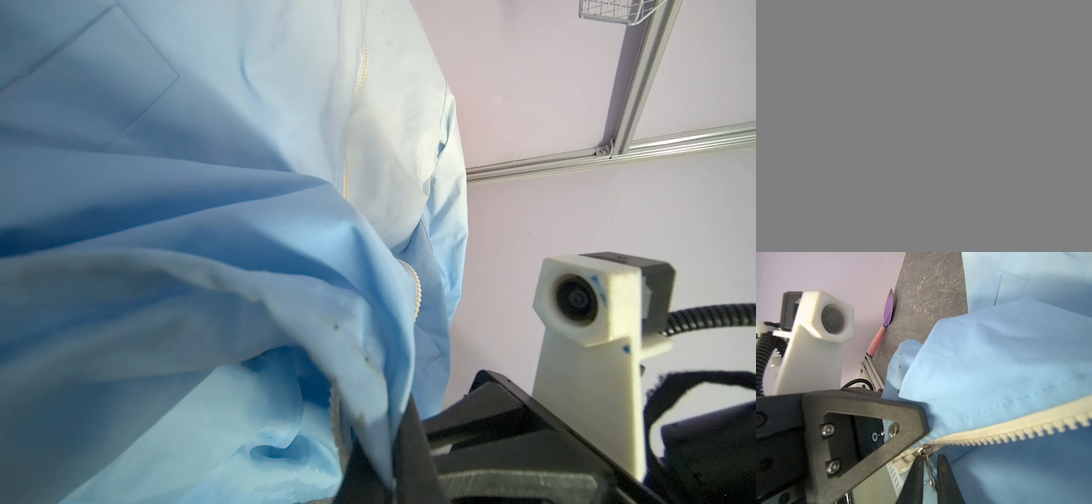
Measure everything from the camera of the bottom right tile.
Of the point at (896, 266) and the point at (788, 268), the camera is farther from the point at (896, 266).
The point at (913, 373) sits 8.6 centimetres from the camera.
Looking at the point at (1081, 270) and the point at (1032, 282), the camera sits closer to the point at (1081, 270).
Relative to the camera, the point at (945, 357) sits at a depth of 7.8 centimetres.
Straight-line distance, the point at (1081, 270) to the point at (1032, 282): 3.9 centimetres.
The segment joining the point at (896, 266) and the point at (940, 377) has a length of 55.9 centimetres.
